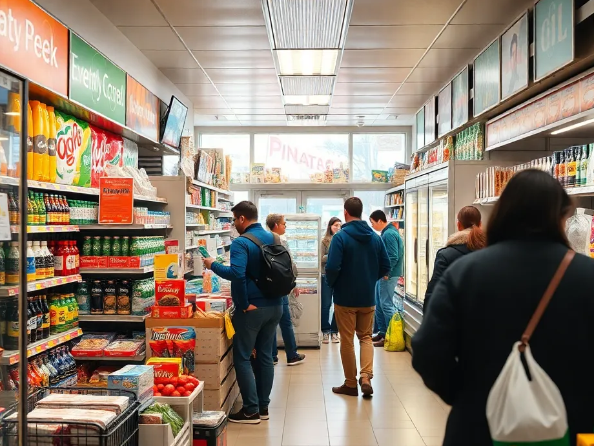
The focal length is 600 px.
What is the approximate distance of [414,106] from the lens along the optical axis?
34.0 ft

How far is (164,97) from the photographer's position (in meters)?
8.06

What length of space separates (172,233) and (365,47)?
2.92 meters

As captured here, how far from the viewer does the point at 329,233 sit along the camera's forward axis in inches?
354

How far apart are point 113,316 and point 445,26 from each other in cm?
412

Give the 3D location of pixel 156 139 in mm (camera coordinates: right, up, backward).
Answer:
(-1645, 972, -7052)

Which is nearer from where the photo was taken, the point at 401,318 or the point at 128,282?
the point at 128,282

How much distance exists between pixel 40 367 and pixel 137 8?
317cm

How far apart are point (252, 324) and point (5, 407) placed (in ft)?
9.05

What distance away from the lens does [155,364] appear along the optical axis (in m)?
3.93

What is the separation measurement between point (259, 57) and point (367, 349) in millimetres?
3515

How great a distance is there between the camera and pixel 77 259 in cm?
477

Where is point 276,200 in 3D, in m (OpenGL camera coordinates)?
(-0.45, 0.48, -12.97)

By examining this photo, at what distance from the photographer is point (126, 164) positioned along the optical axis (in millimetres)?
6455

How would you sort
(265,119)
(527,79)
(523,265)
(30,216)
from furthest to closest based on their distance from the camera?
1. (265,119)
2. (527,79)
3. (30,216)
4. (523,265)

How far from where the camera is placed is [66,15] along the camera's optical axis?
15.5 feet

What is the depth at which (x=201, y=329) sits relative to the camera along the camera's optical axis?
4.69m

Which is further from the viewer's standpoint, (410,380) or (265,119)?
(265,119)

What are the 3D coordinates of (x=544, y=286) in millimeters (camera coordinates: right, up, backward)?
(741, -190, -1804)

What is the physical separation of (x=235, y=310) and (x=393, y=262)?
13.4ft

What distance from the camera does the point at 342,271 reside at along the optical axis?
19.4 feet

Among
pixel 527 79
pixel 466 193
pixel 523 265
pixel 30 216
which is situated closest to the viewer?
pixel 523 265

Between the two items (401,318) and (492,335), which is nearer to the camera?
(492,335)
